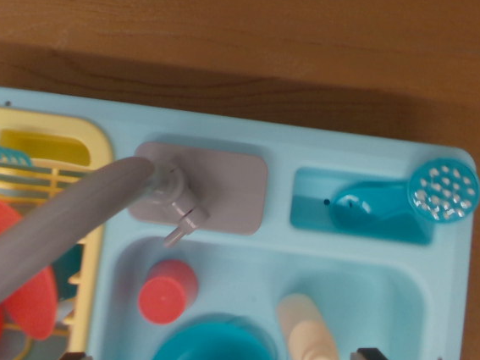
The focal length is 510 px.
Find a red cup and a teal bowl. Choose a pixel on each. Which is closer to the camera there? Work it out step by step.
Red cup: pixel (167, 293), depth ~ 33.6 cm
Teal bowl: pixel (216, 353), depth ~ 37.5 cm
Depths: 33.6 < 37.5
Closer: red cup
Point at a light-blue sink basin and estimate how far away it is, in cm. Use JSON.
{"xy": [389, 294], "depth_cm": 38.6}
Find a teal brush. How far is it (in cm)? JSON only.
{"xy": [424, 197], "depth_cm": 31.7}
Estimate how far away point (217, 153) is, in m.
0.32
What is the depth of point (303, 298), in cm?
36.3
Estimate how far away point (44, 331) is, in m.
0.34
